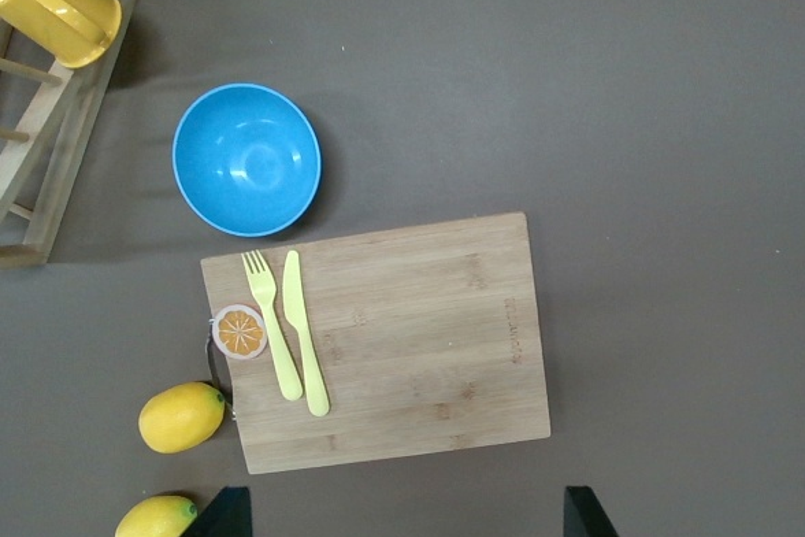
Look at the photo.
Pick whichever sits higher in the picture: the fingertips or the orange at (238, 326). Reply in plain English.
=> The orange at (238, 326) is higher in the picture.
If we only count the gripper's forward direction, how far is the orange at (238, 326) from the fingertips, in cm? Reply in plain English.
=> Projected onto the approach axis, the distance from the fingertips to the orange at (238, 326) comes to 37.9 cm.
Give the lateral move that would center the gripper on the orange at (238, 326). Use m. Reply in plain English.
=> Measured left/right from the fingertips, the orange at (238, 326) sits 0.199 m left.
